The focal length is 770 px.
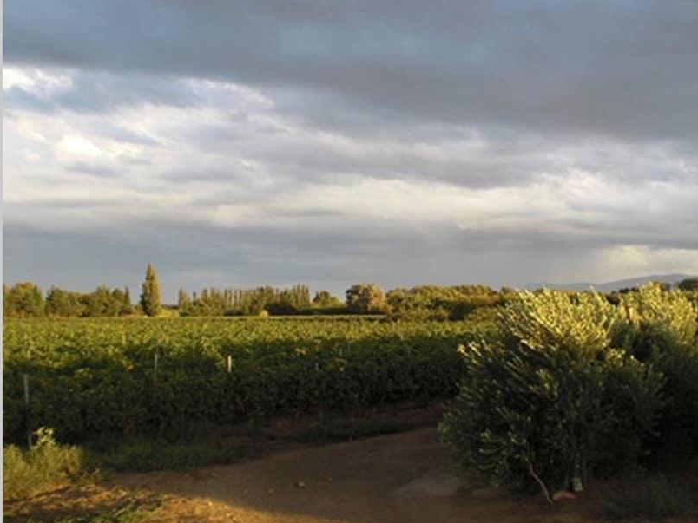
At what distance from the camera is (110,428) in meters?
15.0

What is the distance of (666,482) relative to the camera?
8.44 m

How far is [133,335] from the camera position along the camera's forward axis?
2311 centimetres

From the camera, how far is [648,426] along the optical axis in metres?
9.00

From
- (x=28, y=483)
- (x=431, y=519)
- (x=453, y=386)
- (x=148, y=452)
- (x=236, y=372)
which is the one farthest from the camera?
(x=453, y=386)

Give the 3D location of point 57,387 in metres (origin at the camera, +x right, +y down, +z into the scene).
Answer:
(-5.45, 2.36, 14.56)

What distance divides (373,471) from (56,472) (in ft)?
14.9

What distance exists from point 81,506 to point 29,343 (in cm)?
1170

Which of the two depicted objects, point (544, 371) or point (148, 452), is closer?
point (544, 371)

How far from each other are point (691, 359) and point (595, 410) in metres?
1.95

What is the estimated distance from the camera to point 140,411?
15.1m

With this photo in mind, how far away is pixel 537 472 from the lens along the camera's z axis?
875 cm

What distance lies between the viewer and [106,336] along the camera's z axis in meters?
22.2

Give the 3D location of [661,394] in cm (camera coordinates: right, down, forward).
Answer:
(375, 159, 909)

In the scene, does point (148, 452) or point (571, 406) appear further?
point (148, 452)

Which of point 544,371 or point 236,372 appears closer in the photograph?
point 544,371

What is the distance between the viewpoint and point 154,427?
15594 millimetres

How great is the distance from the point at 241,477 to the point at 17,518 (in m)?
3.19

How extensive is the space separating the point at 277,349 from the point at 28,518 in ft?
33.6

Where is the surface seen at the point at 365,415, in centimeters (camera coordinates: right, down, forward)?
(40, 367, 1830)

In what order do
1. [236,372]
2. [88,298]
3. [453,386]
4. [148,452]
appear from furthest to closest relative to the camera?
[88,298] > [453,386] > [236,372] > [148,452]

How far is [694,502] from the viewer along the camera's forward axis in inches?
328

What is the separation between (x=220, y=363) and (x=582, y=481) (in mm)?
9727
